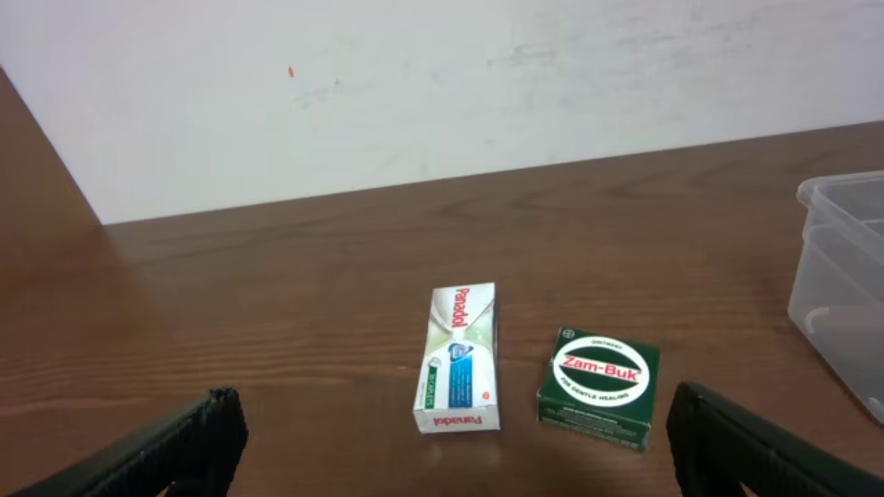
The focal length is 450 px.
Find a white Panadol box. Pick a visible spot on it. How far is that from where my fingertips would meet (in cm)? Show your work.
Where the fingertips would meet: pixel (439, 408), depth: about 9.5 cm
White Panadol box: pixel (456, 399), depth: about 26.8 cm
Ahead = object depth - fingertip depth = 26.8 - 9.5 = 17.3 cm
Right of the fingertips: about 0.8 cm
Down from the fingertips: about 5.6 cm
Total distance = sqrt(ahead^2 + right^2 + down^2) = sqrt(17.3^2 + 0.8^2 + 5.6^2) = 18.2 cm
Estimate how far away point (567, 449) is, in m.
0.258
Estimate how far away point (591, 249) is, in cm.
42.4
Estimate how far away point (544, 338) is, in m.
0.336
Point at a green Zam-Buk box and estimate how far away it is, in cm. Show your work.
Position in the image: (600, 384)
Opposite edges: (547, 370), (653, 400)
Apparent span = sqrt((653 - 547)^2 + (400 - 370)^2) = 110 px
True span: about 6.1 cm
Depth = focal length * true span / apparent span = 450 * 6.1 / 110 = 25.0 cm
